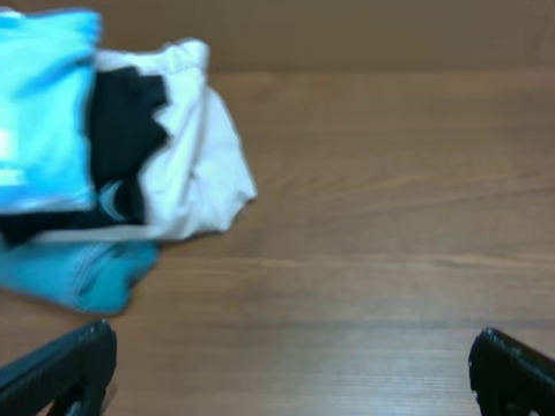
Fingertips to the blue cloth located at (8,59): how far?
38.8 centimeters

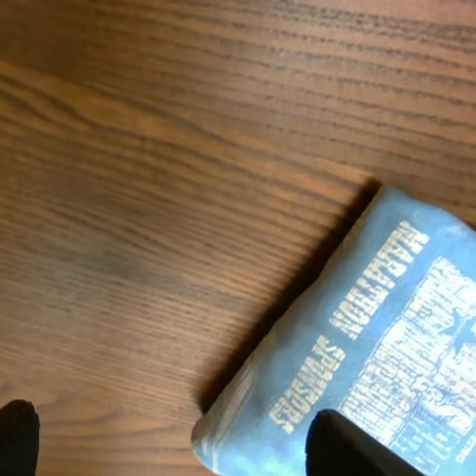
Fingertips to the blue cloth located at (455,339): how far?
14.1 centimeters

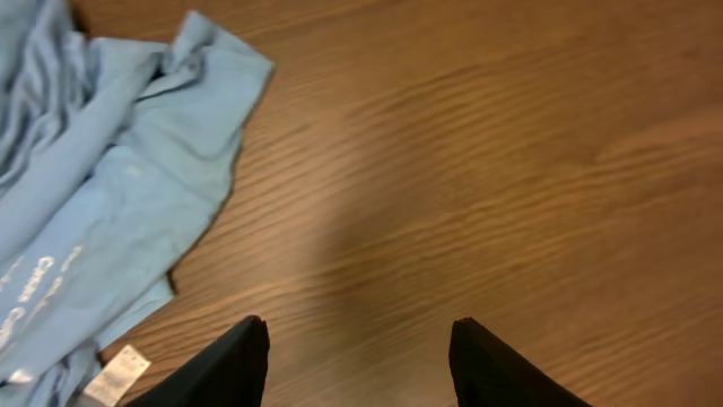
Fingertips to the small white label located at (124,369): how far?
31.0 centimeters

